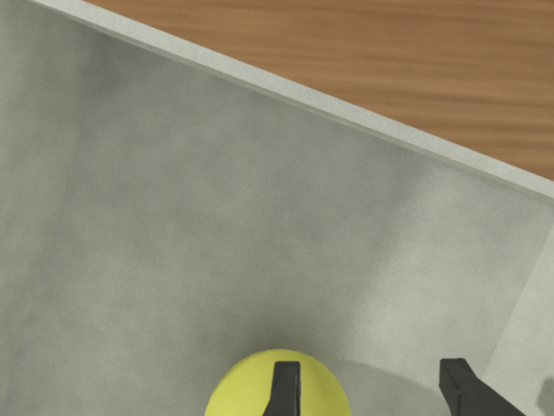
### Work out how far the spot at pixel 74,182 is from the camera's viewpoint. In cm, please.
20.1

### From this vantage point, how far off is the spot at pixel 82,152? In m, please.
0.199

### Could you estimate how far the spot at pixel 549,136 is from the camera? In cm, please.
19.7

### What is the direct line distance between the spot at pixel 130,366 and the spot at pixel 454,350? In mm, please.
141

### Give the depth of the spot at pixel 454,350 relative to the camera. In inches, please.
8.4

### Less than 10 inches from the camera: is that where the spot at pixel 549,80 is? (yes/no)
Yes.

